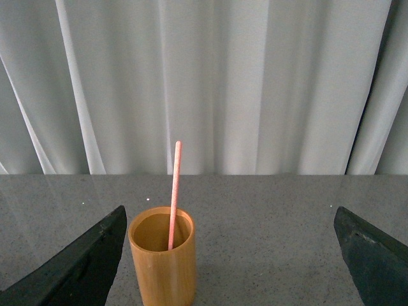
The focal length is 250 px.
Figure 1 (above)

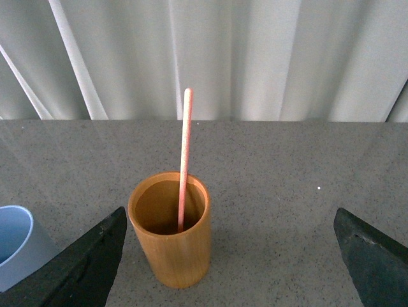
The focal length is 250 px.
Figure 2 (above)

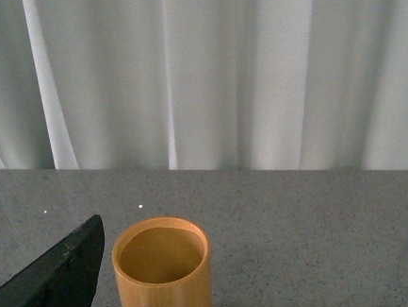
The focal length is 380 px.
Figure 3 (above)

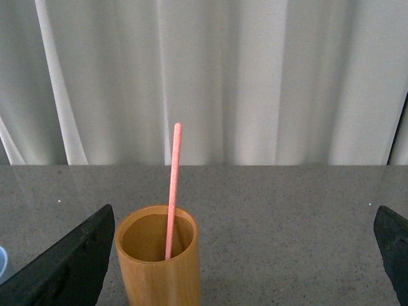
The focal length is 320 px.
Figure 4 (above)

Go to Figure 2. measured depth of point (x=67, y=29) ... 42 centimeters
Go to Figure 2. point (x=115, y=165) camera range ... 47 centimeters
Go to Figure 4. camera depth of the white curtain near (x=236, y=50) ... 53 centimeters
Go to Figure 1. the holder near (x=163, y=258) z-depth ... 28 centimeters
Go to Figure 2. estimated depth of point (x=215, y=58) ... 47 centimeters
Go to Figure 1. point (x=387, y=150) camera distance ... 61 centimeters
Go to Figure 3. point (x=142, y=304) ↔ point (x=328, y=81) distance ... 41 centimeters
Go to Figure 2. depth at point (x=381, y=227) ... 36 centimeters
